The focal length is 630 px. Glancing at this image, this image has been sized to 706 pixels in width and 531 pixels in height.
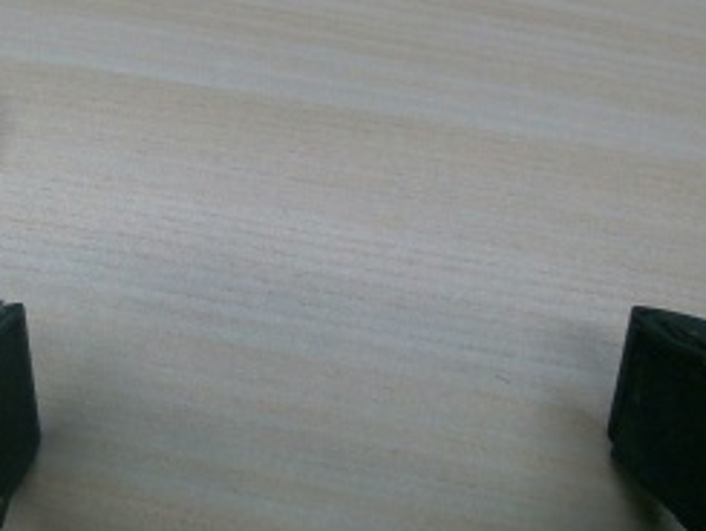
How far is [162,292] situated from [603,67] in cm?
10.7

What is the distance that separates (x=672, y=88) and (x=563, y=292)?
0.060 m

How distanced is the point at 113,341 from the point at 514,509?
0.068 meters

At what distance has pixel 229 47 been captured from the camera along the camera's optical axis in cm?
13.7

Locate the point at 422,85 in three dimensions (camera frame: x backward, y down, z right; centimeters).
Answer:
(-13.8, -3.8, 1.4)

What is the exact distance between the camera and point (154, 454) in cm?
9.3

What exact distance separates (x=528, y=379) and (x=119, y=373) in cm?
6.7

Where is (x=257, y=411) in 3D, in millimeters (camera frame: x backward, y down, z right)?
(-98, 23, -15)

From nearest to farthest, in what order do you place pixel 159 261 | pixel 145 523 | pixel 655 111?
pixel 145 523 → pixel 159 261 → pixel 655 111

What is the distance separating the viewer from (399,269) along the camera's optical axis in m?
0.115

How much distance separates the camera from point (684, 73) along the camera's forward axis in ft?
0.486

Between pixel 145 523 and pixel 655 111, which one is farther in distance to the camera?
pixel 655 111

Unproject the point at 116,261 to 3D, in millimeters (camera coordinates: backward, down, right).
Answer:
(-108, -1, -42)

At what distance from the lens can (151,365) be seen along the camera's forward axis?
3.91 inches

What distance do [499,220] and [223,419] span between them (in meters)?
0.063

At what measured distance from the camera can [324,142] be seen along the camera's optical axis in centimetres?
12.7

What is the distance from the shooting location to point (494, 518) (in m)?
0.095

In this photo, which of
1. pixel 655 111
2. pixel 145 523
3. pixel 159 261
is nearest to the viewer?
pixel 145 523

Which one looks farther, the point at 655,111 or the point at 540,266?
the point at 655,111

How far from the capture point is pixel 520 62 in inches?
5.70

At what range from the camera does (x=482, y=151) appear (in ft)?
0.429

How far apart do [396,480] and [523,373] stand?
0.028 meters
